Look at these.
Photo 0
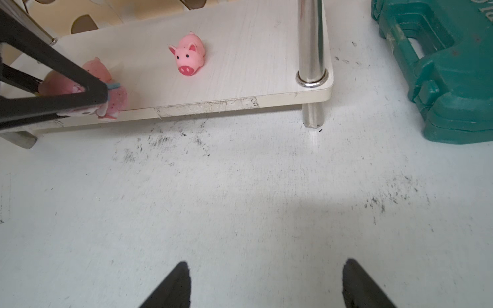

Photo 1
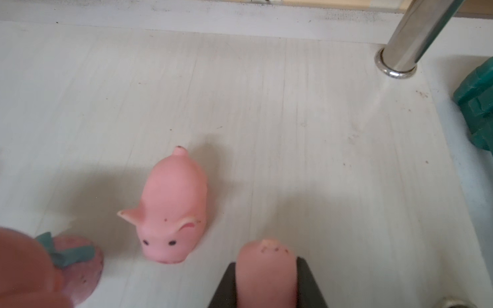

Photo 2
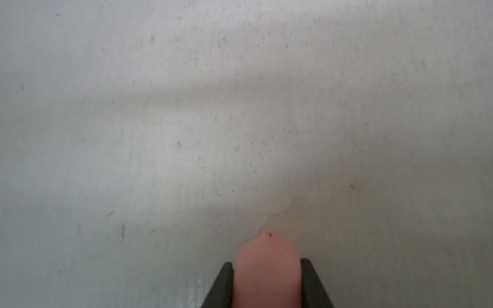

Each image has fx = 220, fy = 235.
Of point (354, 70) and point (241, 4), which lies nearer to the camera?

point (354, 70)

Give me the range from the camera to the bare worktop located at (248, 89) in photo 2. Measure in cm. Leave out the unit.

12.5

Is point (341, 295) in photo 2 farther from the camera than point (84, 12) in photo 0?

no

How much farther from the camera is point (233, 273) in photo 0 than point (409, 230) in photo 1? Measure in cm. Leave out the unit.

8.8

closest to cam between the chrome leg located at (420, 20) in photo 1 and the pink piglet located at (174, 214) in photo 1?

pink piglet

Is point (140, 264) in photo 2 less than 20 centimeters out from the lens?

yes

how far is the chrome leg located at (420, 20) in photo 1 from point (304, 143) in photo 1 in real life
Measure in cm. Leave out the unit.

10.3

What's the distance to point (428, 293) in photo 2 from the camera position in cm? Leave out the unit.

8.8

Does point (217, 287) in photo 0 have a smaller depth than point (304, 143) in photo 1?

no

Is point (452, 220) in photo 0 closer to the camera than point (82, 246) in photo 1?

no

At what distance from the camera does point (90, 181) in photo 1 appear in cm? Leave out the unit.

14.5

